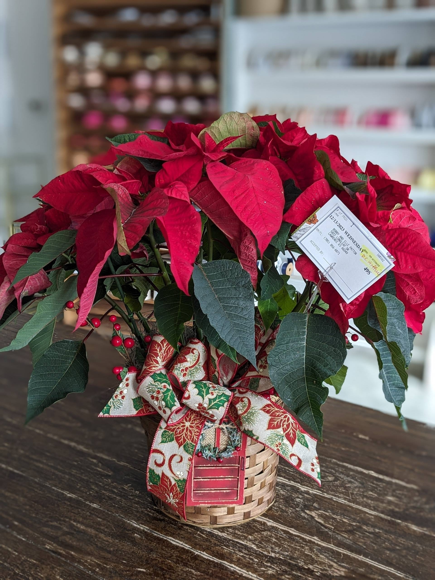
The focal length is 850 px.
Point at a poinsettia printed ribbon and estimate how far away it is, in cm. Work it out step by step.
Position in the image: (207, 401)
Opposite edges: (109, 401), (315, 439)
Span in pixels = √((315 - 109)² + (439 - 401)²) = 209 px
Actual span ≈ 26.2 cm
Depth = focal length · actual span / span in pixels = 850 · 26.2 / 209 = 106.6 cm
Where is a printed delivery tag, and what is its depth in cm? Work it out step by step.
Position in the image: (343, 249)
Opposite edges: (312, 214), (373, 282)
Span in pixels = √((373 - 312)² + (282 - 214)²) = 91 px
Actual span ≈ 10.4 cm
Depth = focal length · actual span / span in pixels = 850 · 10.4 / 91 = 97.1 cm
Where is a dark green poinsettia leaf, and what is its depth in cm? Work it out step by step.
Position in the image: (305, 363)
Opposite edges: (302, 420), (309, 313)
Span in pixels = √((309 - 302)² + (420 - 313)²) = 107 px
Actual span ≈ 12.1 cm
Depth = focal length · actual span / span in pixels = 850 · 12.1 / 107 = 96.1 cm
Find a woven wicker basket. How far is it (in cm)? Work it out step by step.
Position in the image: (252, 488)
Opposite edges: (148, 451), (274, 492)
Span in pixels = √((274 - 148)² + (492 - 451)²) = 133 px
Actual span ≈ 17.5 cm
Depth = focal length · actual span / span in pixels = 850 · 17.5 / 133 = 111.8 cm
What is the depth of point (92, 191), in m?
0.978
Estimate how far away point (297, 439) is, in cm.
107.2
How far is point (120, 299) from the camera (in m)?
1.101
